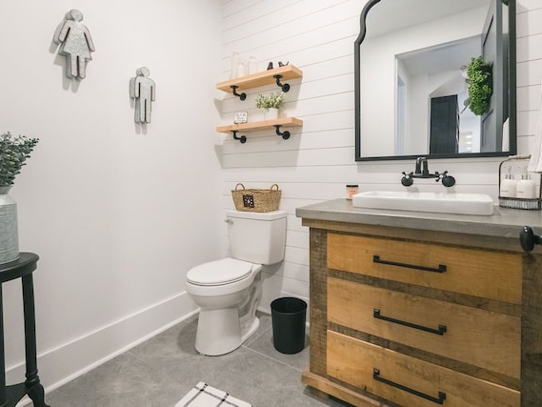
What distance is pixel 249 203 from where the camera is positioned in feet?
7.42

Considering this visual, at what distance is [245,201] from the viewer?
7.47 feet

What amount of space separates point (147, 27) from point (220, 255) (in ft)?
5.88

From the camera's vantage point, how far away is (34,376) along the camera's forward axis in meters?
1.31

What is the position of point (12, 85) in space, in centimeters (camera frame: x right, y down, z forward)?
(-122, -56, 147)

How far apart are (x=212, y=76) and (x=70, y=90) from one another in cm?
115

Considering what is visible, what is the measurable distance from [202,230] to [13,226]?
4.49 feet

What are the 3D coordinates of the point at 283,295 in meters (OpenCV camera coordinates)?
(0.10, 0.70, 2.38)

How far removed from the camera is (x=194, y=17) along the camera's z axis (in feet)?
7.79

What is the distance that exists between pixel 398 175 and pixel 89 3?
2.03 metres

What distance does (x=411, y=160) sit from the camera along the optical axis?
1.81 metres

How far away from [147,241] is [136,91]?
0.97m

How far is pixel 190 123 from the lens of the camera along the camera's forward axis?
238 cm

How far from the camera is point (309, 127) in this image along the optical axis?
2.18 meters

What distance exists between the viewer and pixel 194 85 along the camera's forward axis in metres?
2.40

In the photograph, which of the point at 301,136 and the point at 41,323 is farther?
the point at 301,136

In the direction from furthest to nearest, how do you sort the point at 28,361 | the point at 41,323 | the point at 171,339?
the point at 171,339 > the point at 41,323 > the point at 28,361

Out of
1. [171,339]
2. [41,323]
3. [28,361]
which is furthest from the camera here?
[171,339]

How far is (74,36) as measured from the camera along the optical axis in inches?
64.2

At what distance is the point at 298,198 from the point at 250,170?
51 centimetres

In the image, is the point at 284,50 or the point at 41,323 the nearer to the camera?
the point at 41,323

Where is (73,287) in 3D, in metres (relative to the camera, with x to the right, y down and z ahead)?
(-1.10, 0.47, 1.73)

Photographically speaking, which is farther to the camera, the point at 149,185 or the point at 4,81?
the point at 149,185
